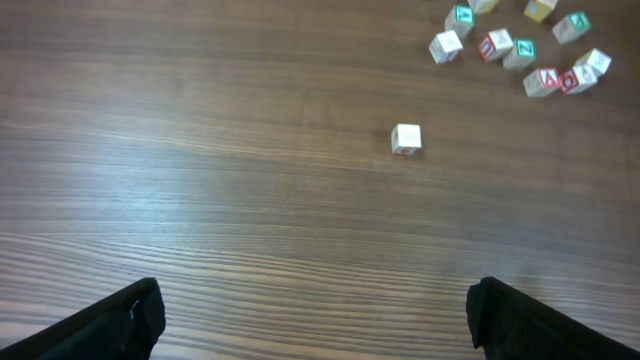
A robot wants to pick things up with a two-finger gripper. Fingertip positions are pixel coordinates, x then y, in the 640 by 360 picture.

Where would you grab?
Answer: [[522, 73], [551, 98]]

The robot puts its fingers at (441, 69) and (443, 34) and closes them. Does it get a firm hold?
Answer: Yes

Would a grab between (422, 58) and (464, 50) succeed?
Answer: Yes

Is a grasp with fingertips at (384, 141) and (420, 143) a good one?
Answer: Yes

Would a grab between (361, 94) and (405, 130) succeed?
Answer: No

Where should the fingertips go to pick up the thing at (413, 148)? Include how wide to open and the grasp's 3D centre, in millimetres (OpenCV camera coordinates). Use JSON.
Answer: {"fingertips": [[375, 140], [428, 145]], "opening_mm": 73, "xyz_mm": [109, -51, 433]}

